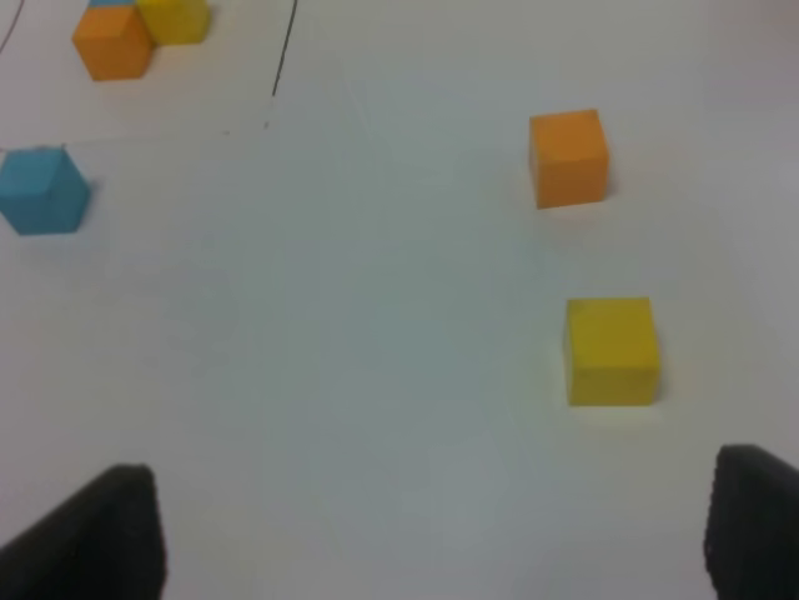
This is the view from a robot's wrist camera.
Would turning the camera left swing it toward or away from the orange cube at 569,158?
Away from.
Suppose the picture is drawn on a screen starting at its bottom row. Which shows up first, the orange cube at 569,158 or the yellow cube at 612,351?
The yellow cube.
